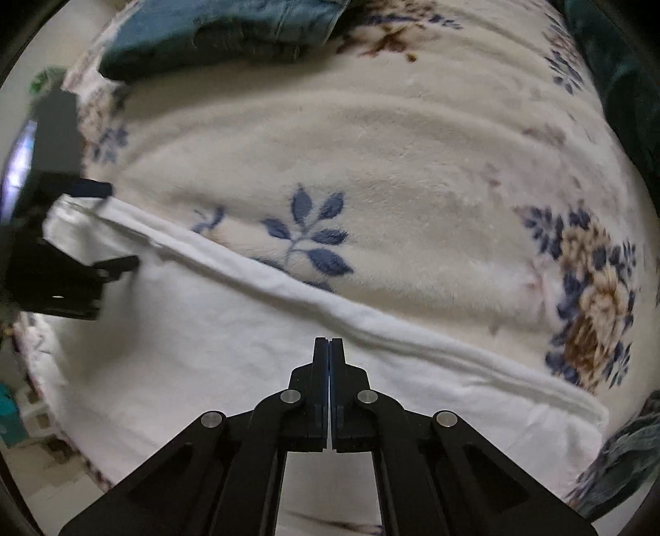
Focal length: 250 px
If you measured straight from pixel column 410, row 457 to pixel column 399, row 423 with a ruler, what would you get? 1.3 cm
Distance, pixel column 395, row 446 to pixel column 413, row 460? 0.7 cm
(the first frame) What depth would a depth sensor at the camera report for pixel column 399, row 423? 6.1 cm
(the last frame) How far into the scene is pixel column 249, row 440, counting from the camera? 5.4 cm
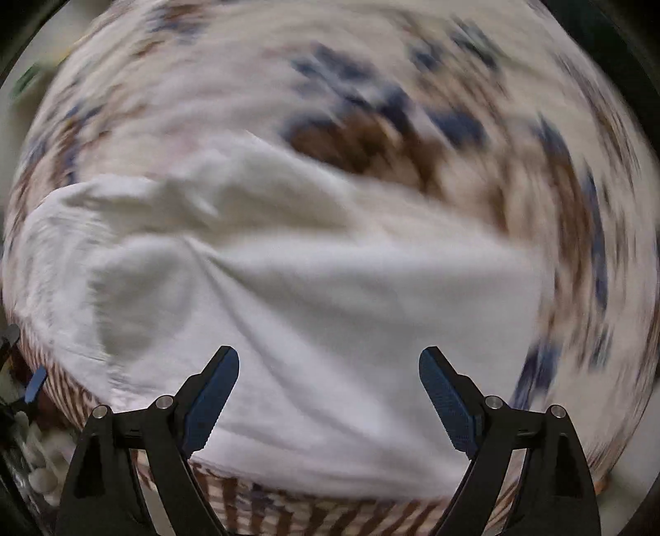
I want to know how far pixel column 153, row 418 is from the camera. 5.5 cm
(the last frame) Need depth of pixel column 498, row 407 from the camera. 6.2 cm
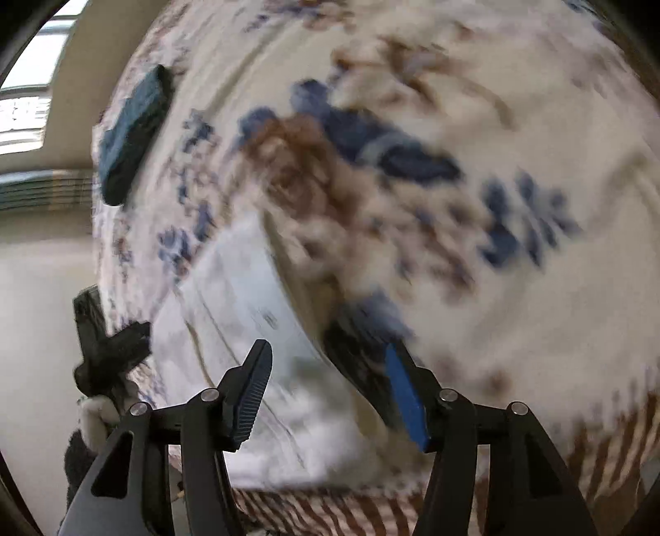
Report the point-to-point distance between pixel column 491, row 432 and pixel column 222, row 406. 8.7 cm
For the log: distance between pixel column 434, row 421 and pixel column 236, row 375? 7.4 cm
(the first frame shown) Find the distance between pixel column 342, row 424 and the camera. 6.6 cm
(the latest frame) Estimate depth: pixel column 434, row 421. 6.4 cm
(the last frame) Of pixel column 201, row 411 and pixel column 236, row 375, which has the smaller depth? pixel column 201, row 411
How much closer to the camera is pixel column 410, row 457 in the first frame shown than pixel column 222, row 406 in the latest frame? 2.1 cm
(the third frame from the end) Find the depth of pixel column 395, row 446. 5.3 cm
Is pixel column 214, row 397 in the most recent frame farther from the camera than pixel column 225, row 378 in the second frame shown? no
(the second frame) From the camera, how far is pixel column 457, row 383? 7.8 cm
